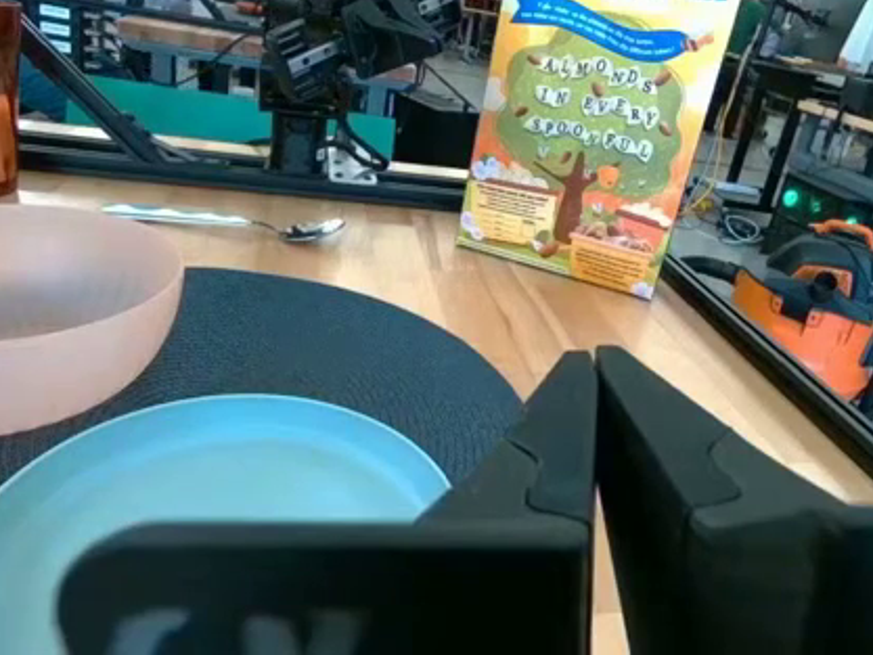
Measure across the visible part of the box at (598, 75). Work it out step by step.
Physical size ≈ 19.1 cm
Endpoints: (494, 45), (705, 106)
Apparent size = √((705 − 494)² + (106 − 45)²) = 220 px
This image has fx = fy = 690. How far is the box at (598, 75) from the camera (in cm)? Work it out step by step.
Depth = focal length × physical size ÷ apparent size = 690 × 19.1 ÷ 220 = 59.9 cm
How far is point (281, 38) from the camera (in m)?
0.57
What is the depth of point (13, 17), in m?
0.55
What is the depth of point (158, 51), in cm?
193.7
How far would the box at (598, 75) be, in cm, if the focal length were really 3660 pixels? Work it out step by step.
Depth = focal length × physical size ÷ apparent size = 3660 × 19.1 ÷ 220 = 317.8 cm
